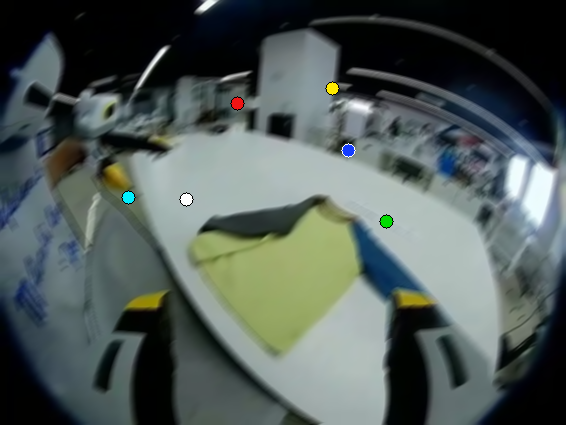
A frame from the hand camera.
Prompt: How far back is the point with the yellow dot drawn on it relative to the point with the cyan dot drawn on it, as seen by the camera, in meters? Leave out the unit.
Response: 2.35

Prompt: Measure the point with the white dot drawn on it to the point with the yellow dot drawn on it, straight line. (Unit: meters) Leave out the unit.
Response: 3.54

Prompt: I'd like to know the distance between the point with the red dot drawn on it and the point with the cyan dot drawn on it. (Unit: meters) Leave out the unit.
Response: 6.43

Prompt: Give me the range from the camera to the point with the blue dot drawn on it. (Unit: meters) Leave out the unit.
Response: 3.66

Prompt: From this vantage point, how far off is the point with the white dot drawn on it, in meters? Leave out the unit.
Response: 0.56

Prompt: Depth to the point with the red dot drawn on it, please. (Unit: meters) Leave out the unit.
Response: 5.67

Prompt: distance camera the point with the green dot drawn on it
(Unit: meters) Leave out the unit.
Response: 0.56

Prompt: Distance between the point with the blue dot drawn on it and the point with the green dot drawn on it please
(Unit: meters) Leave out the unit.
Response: 3.55

